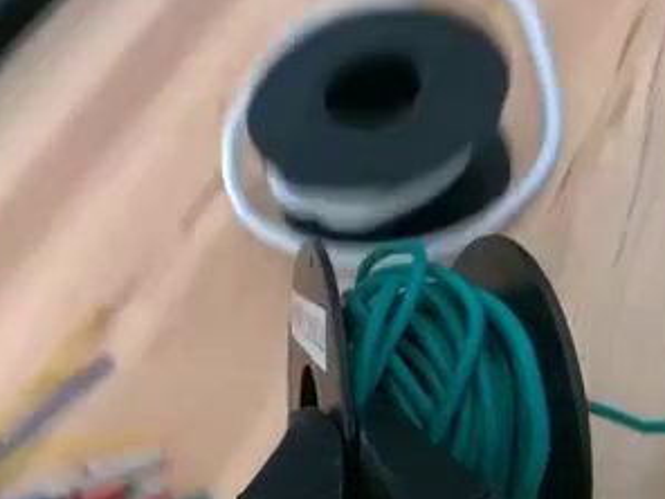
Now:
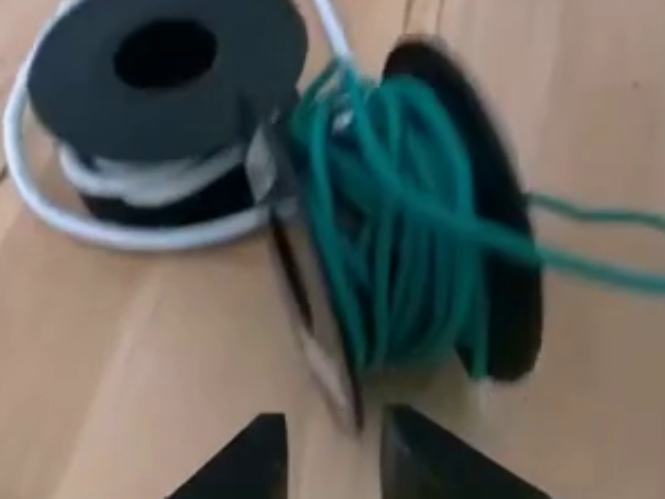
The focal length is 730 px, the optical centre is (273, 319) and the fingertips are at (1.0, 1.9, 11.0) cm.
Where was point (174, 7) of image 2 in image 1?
[384, 45]
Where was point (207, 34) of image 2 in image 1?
[413, 73]
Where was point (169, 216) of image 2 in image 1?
[360, 238]
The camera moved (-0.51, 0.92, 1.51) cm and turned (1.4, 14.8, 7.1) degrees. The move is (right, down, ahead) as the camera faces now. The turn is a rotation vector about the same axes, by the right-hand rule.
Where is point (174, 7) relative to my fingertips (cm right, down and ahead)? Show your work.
In image 1: (384, 45)
Lens distortion: small
Corrected for the turn = (384, 45) rotated by (-1.4, -14.8, -7.1) degrees = (161, 65)
Shift in y = 65 - 7 = 58 px
Pixels from centre = 65 - 319 = -254 px
Depth = (focal length × move down - pixels from centre × move ahead) / shift = (730 × 0.92 - (-254) × 1.51) / 58 = (671.6 - (-383.54)) / 58 = 1055.14 / 58 = 18.2 cm
Right of the camera = (x - centre x) × depth / focal length = (174 - 273) × 18.2 / 730 = -2.5 cm
Down from the camera = (y - centre y) × depth / focal length = (7 - 319) × 18.2 / 730 = -7.8 cm
From the fingertips = (right, down, depth) - fingertips = (-2.5, -7.8, 18.2) - (1.0, 1.9, 11.0) = (-3.5, -9.7, 7.2) cm
Between the fingers? no
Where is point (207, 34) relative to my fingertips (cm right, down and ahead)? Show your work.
In image 1: (413, 73)
Lens distortion: small
Corrected for the turn = (413, 73) rotated by (-1.4, -14.8, -7.1) degrees = (193, 92)
Shift in y = 92 - 34 = 58 px
Pixels from centre = 92 - 319 = -227 px
Depth = (focal length × move down - pixels from centre × move ahead) / shift = (730 × 0.92 - (-227) × 1.51) / 58 = (671.6 - (-342.77)) / 58 = 1014.37 / 58 = 17.5 cm
Right of the camera = (x - centre x) × depth / focal length = (207 - 273) × 17.5 / 730 = -1.6 cm
Down from the camera = (y - centre y) × depth / focal length = (34 - 319) × 17.5 / 730 = -6.8 cm
From the fingertips = (right, down, depth) - fingertips = (-1.6, -6.8, 17.5) - (1.0, 1.9, 11.0) = (-2.6, -8.7, 6.5) cm
Between the fingers? no
